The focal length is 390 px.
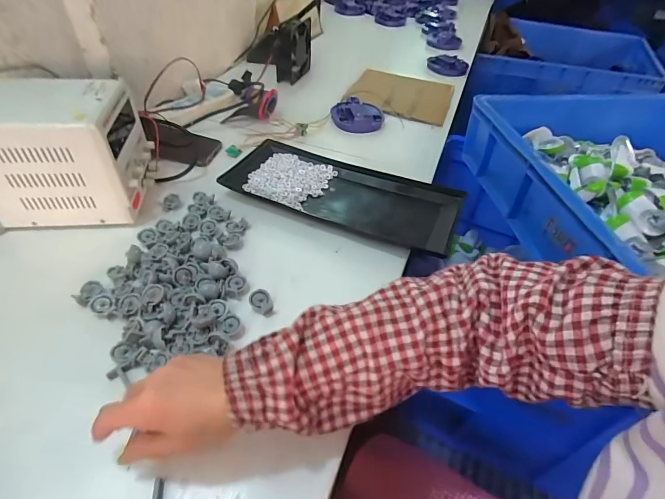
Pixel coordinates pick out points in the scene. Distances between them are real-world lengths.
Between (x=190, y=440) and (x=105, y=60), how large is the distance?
627mm

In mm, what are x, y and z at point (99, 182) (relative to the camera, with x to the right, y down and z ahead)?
(-287, -83, 480)

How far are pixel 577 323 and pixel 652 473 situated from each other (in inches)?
3.65

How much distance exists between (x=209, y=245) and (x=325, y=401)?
0.869 feet

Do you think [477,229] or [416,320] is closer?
[416,320]

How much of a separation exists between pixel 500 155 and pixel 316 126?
0.34 meters

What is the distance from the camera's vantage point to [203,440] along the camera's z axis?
0.29m

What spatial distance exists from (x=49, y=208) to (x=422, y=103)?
30.96 inches

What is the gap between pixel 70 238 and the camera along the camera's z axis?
515 mm

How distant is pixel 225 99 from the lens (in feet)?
2.54

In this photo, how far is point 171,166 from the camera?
0.64m

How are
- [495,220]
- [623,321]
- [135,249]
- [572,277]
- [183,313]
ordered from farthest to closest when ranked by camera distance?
[495,220] → [135,249] → [183,313] → [572,277] → [623,321]

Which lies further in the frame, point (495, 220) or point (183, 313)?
point (495, 220)

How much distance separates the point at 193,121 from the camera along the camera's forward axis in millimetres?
707

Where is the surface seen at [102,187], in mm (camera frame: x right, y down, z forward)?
(-287, -78, 485)

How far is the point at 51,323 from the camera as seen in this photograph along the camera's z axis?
1.402 ft

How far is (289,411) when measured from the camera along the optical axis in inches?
11.31

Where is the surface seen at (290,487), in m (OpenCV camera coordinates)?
(-0.036, 0.201, 0.329)

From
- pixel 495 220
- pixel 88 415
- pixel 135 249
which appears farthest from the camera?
pixel 495 220

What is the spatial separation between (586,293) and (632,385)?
6.0cm

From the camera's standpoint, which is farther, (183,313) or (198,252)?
(198,252)

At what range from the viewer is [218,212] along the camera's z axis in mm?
554

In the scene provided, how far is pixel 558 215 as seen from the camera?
1.656 feet
